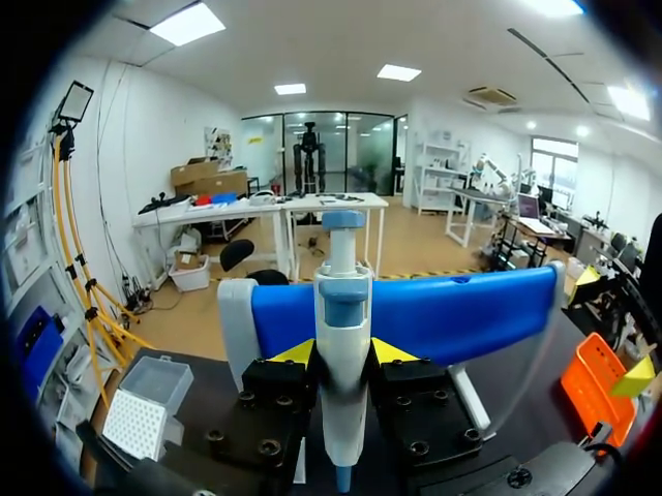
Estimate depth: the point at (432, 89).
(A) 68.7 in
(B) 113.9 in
(B)
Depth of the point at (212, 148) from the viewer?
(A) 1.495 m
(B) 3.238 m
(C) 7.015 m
(B)
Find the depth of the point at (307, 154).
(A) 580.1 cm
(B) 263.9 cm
(B)
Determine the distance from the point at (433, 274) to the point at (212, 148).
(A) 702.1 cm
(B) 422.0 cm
(B)
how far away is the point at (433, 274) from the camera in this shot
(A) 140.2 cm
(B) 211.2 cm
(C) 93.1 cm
(B)
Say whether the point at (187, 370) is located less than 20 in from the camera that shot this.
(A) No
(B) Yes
(B)
